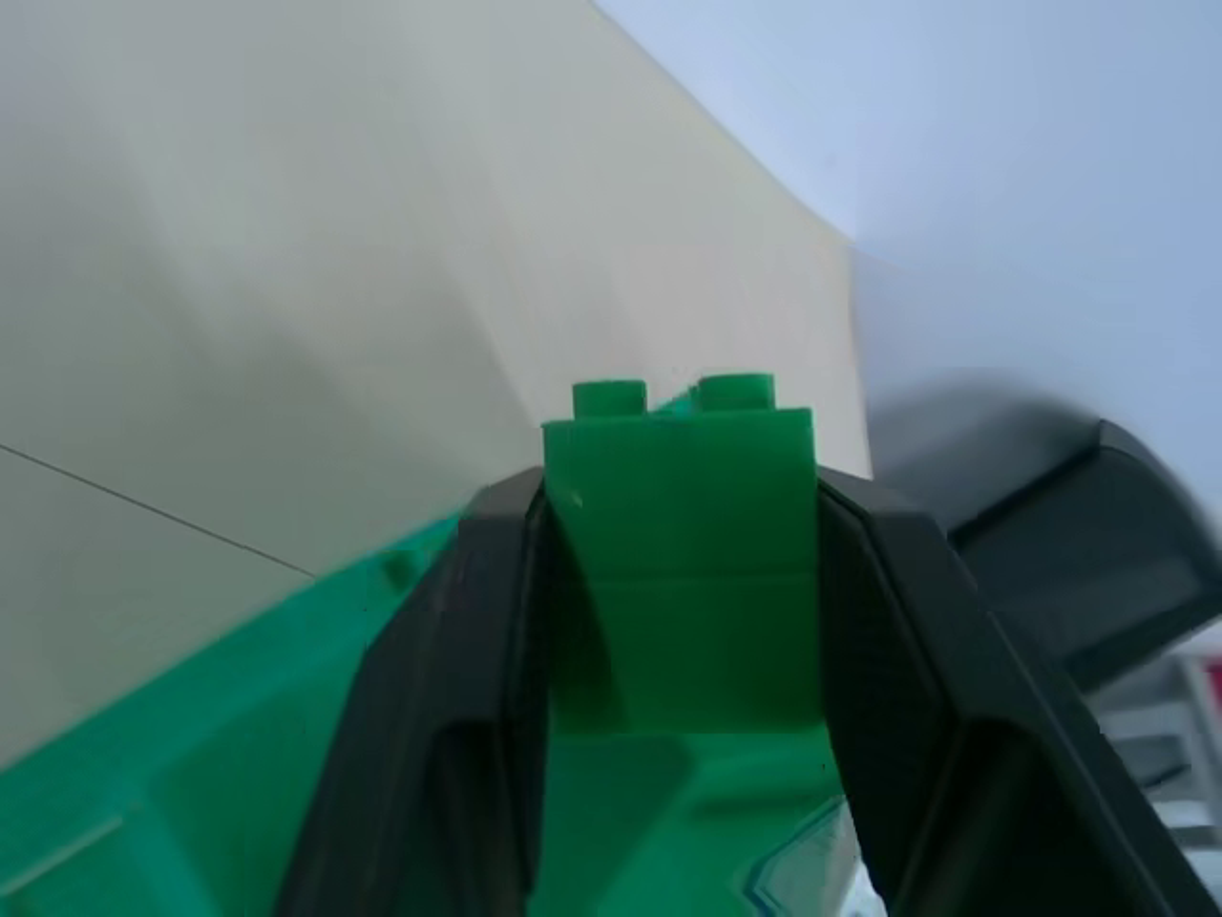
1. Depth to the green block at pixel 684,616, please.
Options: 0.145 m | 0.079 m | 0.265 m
0.079 m
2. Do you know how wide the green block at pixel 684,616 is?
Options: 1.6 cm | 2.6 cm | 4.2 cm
2.6 cm
